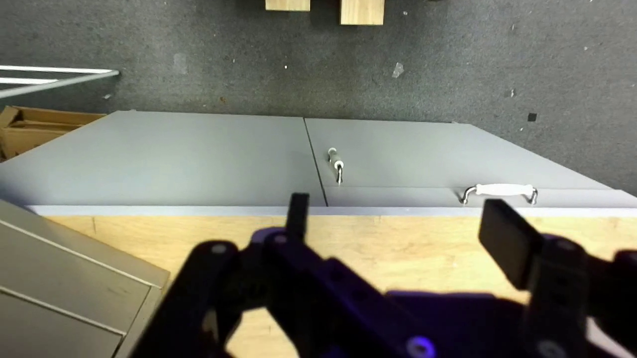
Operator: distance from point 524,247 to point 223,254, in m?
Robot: About 0.102m
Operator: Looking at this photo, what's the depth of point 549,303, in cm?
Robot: About 8.4cm
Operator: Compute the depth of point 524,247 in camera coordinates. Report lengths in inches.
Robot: About 5.0in
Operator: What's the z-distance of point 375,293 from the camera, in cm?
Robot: About 8.8cm
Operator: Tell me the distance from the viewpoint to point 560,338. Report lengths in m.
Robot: About 0.071m
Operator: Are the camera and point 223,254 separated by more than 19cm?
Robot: Nope
